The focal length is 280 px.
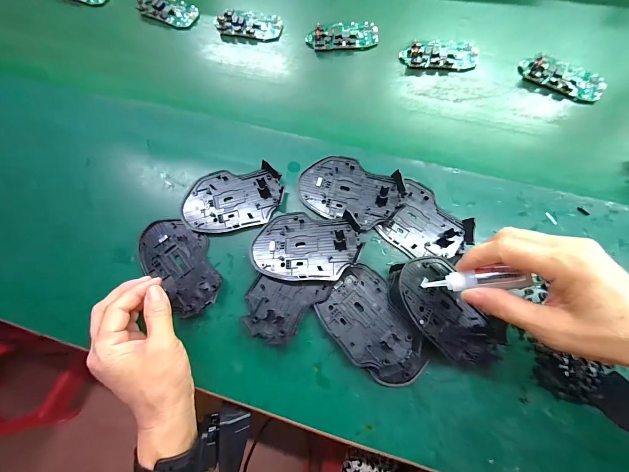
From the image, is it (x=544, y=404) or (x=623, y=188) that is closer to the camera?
(x=544, y=404)

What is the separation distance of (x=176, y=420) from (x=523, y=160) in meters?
0.44

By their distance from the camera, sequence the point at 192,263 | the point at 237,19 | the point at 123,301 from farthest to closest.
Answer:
the point at 237,19 → the point at 192,263 → the point at 123,301

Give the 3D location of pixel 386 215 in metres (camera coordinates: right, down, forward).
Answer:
(0.077, -0.022, 0.298)

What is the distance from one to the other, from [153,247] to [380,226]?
24.8 centimetres

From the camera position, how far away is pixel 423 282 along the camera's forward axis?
256mm

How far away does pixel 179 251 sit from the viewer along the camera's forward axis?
11.83 inches

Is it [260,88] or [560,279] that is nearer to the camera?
[560,279]

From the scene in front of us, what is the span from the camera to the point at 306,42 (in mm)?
390

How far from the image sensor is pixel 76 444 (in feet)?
3.13

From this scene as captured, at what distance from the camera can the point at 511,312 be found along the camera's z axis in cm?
20.3

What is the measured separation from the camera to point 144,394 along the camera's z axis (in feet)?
0.72

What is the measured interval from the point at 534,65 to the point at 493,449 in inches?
17.12

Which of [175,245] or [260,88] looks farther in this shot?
[260,88]

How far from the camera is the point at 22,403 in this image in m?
0.81

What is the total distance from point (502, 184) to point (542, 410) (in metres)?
0.22

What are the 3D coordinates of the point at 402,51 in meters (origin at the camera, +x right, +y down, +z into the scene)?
(0.119, -0.248, 0.373)

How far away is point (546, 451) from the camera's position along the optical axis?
9.56 inches

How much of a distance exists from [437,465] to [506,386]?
0.308 ft

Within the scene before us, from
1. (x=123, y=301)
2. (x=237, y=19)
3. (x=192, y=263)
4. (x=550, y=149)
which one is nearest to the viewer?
(x=123, y=301)

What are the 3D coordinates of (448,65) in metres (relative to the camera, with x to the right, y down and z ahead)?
(0.172, -0.219, 0.355)

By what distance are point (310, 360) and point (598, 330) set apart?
215 millimetres

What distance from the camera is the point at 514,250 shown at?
0.20 metres
